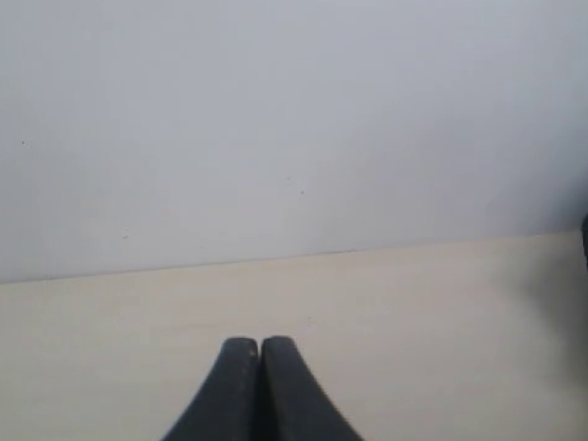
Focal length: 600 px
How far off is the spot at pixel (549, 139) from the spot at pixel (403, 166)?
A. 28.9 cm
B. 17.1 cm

B.

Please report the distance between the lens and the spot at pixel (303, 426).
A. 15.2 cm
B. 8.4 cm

B.

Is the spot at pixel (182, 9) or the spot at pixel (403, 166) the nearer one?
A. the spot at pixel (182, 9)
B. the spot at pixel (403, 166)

A.

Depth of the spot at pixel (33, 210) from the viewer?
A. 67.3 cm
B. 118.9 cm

A.

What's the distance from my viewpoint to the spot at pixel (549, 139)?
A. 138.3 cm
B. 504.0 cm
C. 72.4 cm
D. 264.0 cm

C.

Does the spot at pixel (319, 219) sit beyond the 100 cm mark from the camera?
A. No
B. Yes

A.

